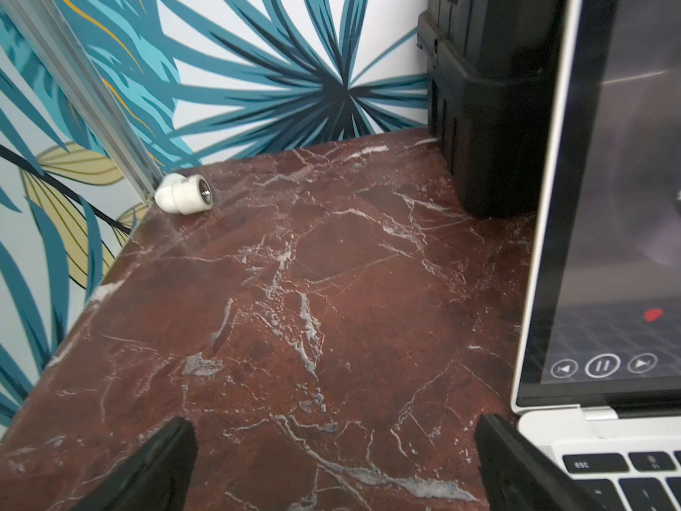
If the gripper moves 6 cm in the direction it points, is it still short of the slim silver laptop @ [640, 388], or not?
No
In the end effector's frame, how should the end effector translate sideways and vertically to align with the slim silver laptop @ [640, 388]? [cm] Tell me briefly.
Move the gripper 15.1 cm right and 3.4 cm down.
